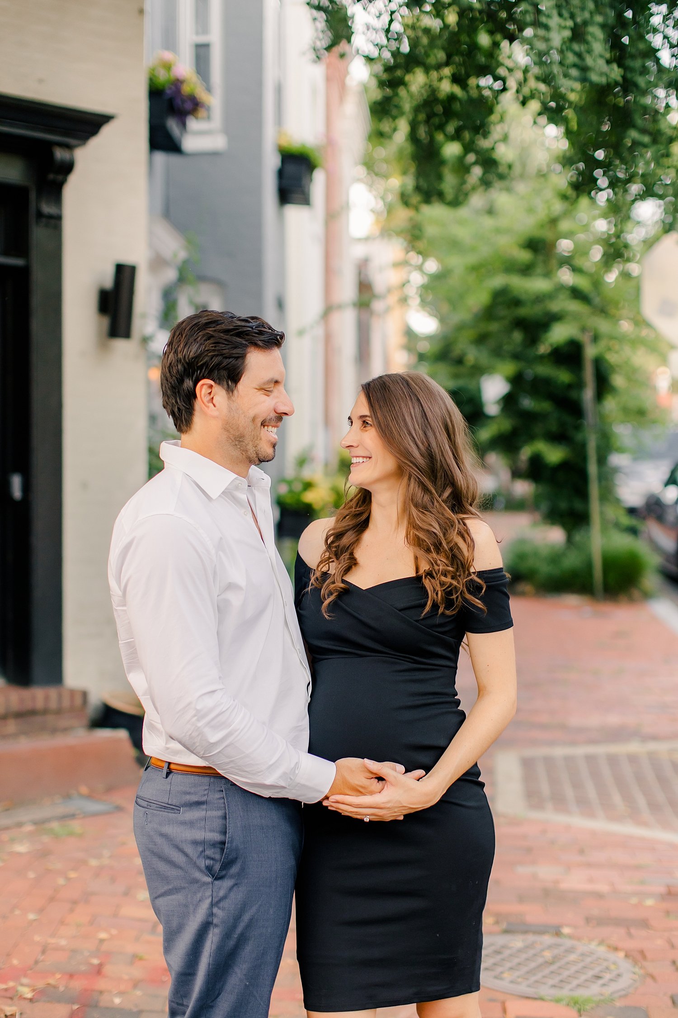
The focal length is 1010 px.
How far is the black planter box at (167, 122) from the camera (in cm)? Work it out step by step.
Edge pixels: (163, 91), (163, 151)
Actual size: about 39.9 cm
Size in pixels = 151 - 91 = 60 px
Depth = focal length * actual size / size in pixels = 1010 * 39.9 / 60 = 671.6 cm
